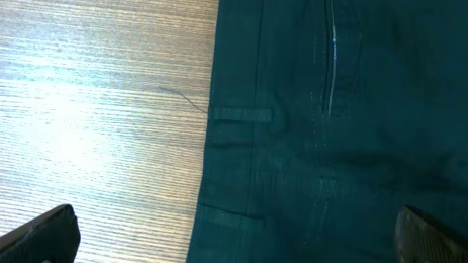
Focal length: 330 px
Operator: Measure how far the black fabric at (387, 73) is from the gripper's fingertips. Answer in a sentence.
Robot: The separation between the fingertips and the black fabric measures 22.1 cm.
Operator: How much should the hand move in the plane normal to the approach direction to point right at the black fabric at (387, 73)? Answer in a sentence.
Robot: In the end effector's frame, pointing the fingers straight at the black fabric at (387, 73) calls for a shift of 12.2 cm to the right and 2.2 cm down.
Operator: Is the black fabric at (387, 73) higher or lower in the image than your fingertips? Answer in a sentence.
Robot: The black fabric at (387, 73) is higher in the image.
